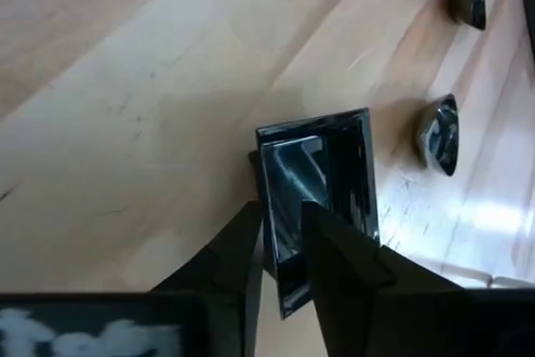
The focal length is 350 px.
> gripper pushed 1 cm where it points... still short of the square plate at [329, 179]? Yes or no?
yes
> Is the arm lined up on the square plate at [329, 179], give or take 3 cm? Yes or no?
yes
